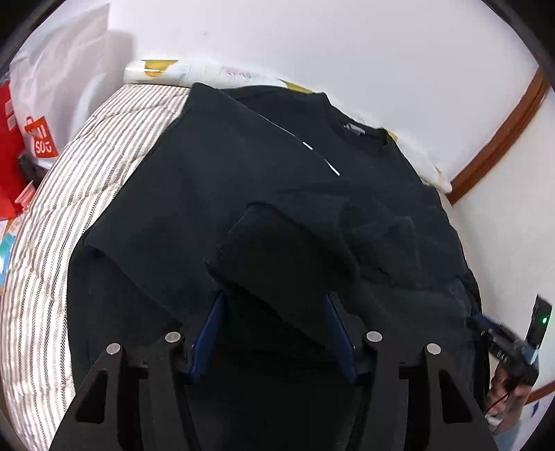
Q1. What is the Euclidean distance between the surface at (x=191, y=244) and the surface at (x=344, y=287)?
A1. 10.3 centimeters

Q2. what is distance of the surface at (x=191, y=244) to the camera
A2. 12.4 centimeters

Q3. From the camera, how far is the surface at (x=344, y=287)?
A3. 13.7 centimeters

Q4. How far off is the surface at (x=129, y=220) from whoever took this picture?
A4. 11.0 centimeters

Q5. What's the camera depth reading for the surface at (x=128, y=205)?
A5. 11.4 centimeters

